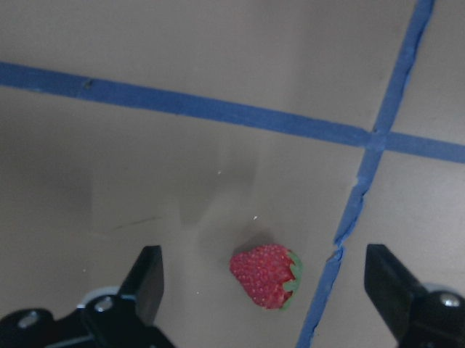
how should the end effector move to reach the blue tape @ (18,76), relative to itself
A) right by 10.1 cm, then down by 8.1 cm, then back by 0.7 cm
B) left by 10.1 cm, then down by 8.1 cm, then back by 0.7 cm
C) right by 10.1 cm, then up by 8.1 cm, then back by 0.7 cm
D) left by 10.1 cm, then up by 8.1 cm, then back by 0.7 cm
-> D
